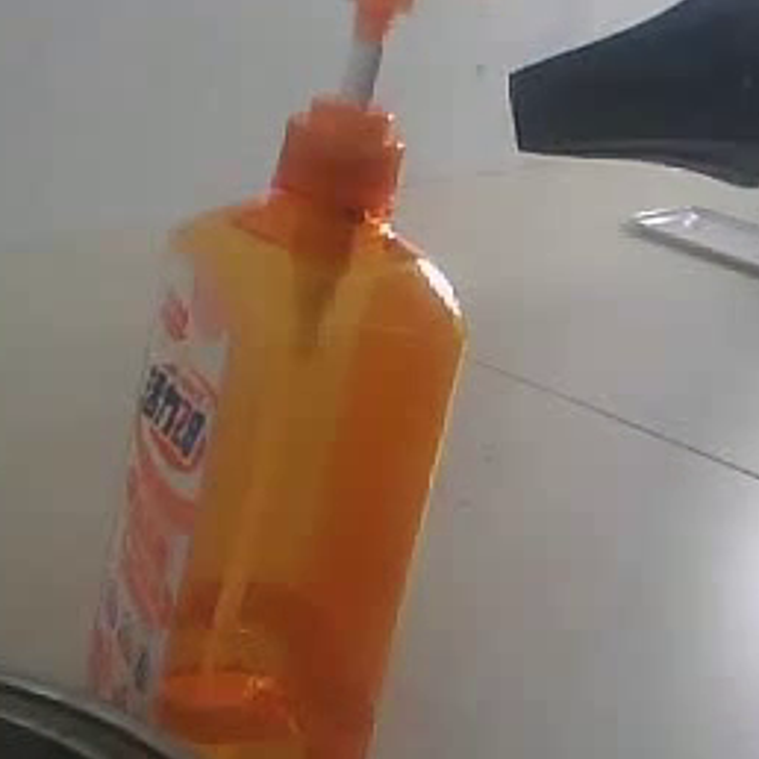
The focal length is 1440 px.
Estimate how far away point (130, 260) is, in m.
0.986
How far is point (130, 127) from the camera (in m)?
1.008
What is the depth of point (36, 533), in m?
0.616
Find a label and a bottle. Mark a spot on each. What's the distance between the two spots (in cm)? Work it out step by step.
Label: at (183, 375), depth ≈ 37.1 cm
Bottle: at (307, 342), depth ≈ 35.6 cm
Difference in the image plane ≈ 3.4 cm
Depth difference = 37.1 - 35.6 = 1.5 cm
Straight-line distance = √(difference in the image plane² + depth difference²) = √(3.4² + 1.5²) = 3.7 cm
